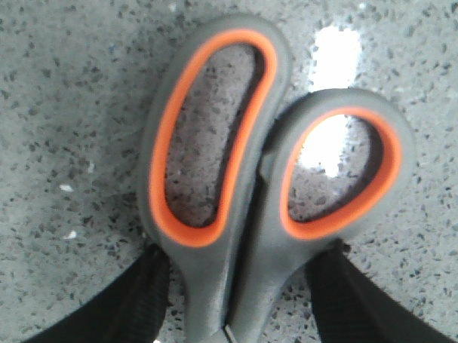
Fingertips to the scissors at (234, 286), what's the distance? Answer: roughly 0.8 centimetres
